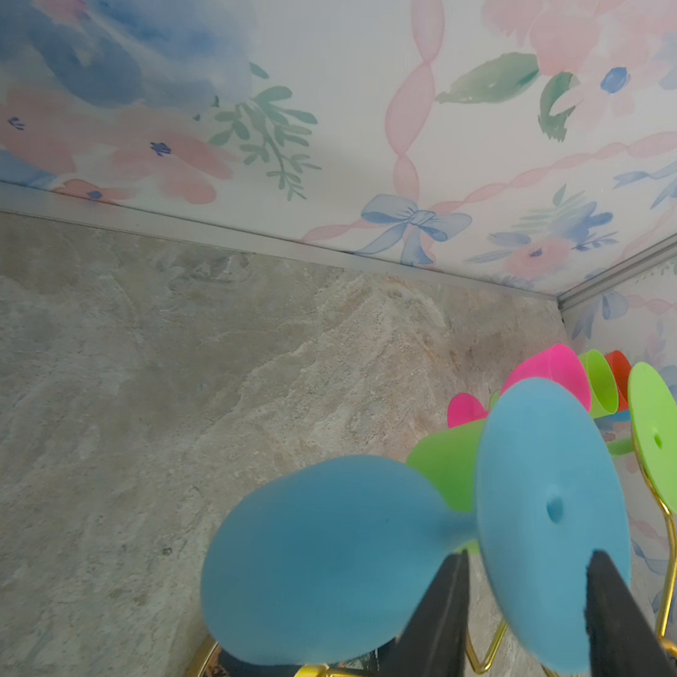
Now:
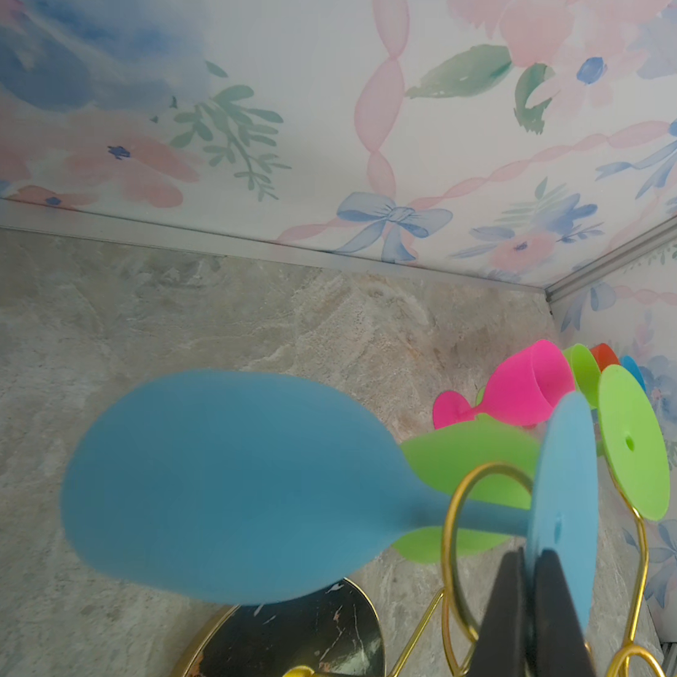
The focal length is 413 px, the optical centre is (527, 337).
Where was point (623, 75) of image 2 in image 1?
[646, 85]
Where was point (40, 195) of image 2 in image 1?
[84, 188]
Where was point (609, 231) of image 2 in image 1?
[623, 240]
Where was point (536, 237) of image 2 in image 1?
[551, 244]
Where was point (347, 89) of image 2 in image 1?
[380, 92]
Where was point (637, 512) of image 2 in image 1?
[666, 508]
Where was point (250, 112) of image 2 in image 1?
[287, 113]
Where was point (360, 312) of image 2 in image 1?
[380, 312]
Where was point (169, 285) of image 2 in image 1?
[200, 279]
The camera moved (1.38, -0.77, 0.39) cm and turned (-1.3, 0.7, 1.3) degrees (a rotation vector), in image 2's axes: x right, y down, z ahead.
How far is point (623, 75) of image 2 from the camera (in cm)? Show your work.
Same point in image 1: (646, 85)
Lens distortion: small, but non-square pixels can throw off triangulation
Depth by eye ≈ 40.8 cm
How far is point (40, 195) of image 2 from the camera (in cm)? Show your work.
Same point in image 1: (84, 188)
Lens distortion: small, but non-square pixels can throw off triangulation
Depth by eye ≈ 29.7 cm
